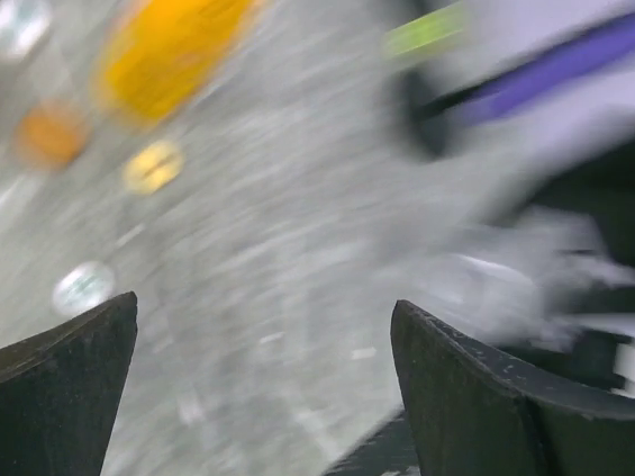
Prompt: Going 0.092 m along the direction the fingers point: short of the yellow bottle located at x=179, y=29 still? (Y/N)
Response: Y

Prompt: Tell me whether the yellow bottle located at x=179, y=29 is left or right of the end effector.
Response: Left

